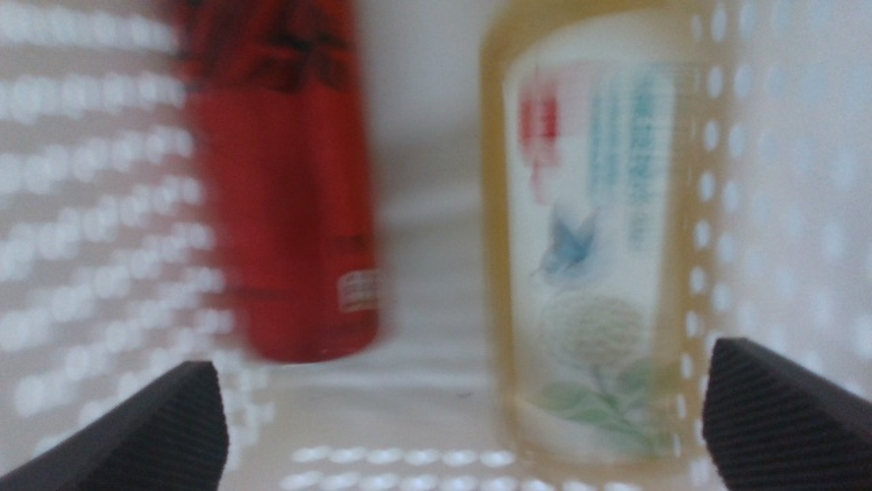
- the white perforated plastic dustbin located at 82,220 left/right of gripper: Left.
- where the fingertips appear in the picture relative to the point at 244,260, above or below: Below.
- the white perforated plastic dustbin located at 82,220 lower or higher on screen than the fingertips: Higher.
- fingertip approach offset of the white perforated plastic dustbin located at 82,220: 4.0 inches.
